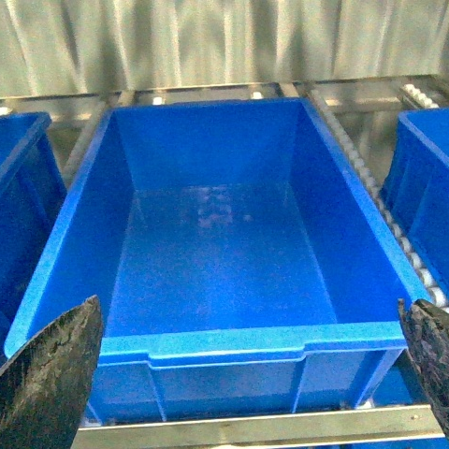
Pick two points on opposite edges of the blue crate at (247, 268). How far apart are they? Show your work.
Real size ≈ 35.4 cm
Edges: (36, 270), (400, 249)
Size in the image = √((400 − 36)² + (270 − 249)²) = 365 px
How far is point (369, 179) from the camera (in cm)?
56.1
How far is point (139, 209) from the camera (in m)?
0.73
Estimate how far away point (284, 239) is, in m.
0.64
